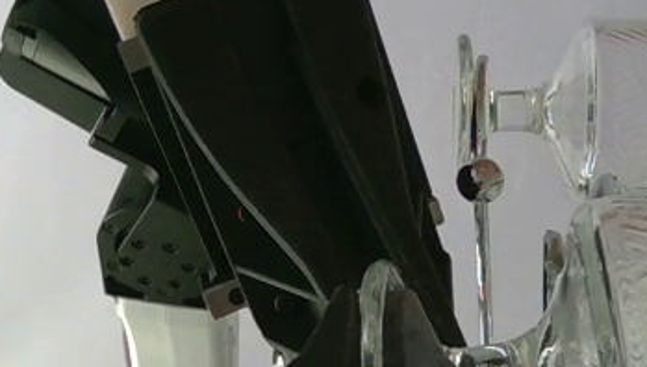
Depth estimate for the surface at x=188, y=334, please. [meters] 0.404 meters.
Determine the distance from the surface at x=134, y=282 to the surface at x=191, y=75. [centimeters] 18.2 centimeters.
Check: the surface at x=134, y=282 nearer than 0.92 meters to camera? Yes.
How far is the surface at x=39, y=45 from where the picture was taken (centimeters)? 29.7 centimeters.
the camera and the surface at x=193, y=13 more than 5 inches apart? Yes.
